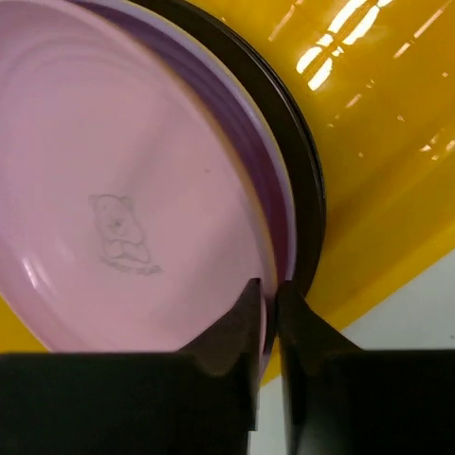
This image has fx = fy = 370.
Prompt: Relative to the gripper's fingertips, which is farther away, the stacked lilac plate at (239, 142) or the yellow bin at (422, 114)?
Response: The yellow bin.

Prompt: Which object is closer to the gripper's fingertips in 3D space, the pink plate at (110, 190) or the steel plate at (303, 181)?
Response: The steel plate.

